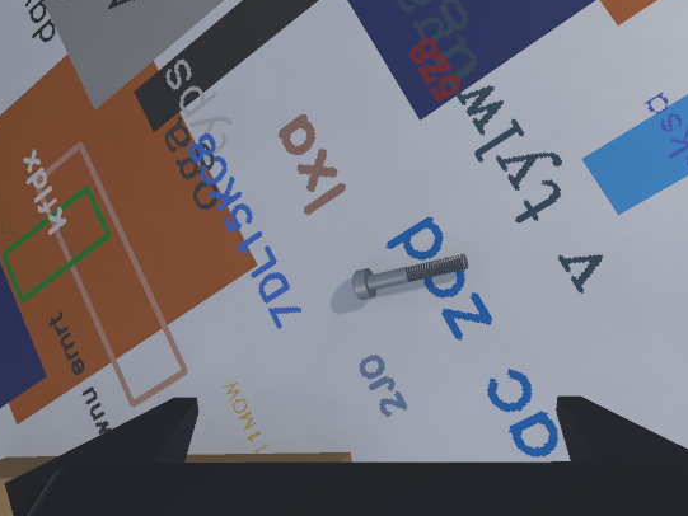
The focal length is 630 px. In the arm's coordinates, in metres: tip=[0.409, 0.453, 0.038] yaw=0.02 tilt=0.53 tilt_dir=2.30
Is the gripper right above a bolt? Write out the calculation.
Bolt: pixel (405, 275)
Where the gripper would land: (435, 360)
Offset right in the picture ≈ -0.008 m
Offset up in the picture ≈ 0.032 m
Picture right, in the arm's axes = (cos(yaw), sin(yaw)) = (cos(0.02), sin(0.02)) = (1.000, 0.020)
Picture up, in the arm's axes = (-sin(yaw), cos(yaw)) = (-0.020, 1.000)
Move = offset right · picture right + offset up · picture up = -0.008 · (1.000, 0.020) + 0.032 · (-0.020, 1.000) = (-0.009, 0.032) m
Goal = tip + move = (0.409, 0.453) + (-0.009, 0.032) = (0.400, 0.485) m
Distance to move = √((-0.009)² + 0.032²) = 0.033 m
Lined up (within 0.02 m)? 0.033 ≥ 0.02, so no
